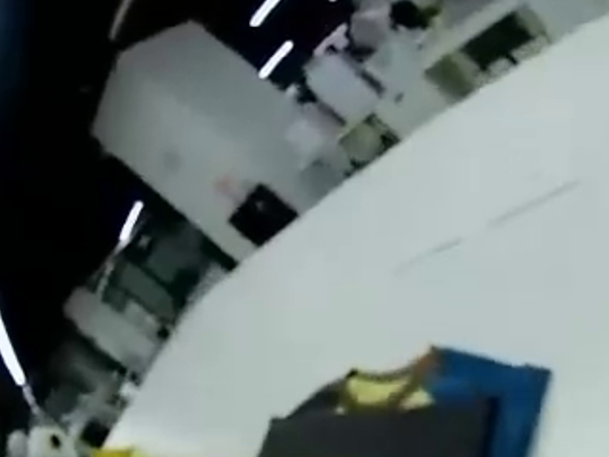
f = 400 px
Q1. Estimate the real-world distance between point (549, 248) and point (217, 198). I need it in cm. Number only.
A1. 305.0

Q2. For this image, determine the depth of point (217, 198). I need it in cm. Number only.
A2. 323.2

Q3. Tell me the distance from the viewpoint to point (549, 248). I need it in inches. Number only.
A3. 13.6

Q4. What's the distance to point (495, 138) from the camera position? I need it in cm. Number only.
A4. 63.6

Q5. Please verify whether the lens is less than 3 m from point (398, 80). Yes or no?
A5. Yes

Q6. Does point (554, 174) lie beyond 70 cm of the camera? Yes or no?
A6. No

